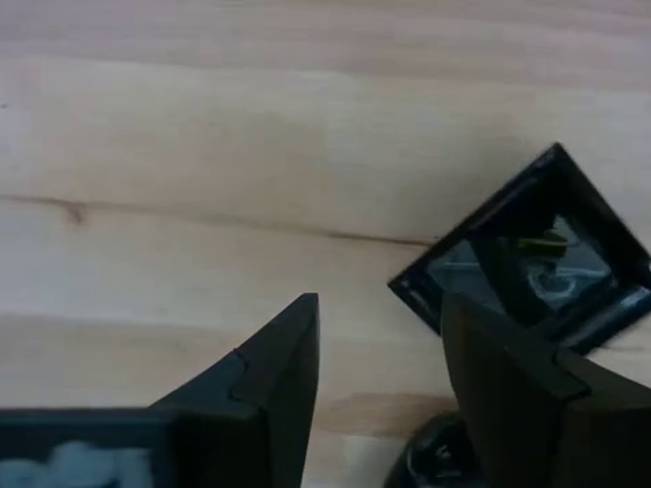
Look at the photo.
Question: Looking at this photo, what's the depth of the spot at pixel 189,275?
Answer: 159 mm.

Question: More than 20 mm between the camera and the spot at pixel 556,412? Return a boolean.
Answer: True

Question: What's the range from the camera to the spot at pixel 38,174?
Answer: 151 mm.

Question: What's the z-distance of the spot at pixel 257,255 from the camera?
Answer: 152 mm.

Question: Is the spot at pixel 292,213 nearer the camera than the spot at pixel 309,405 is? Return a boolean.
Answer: False

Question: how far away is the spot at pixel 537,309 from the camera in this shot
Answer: 135 mm.

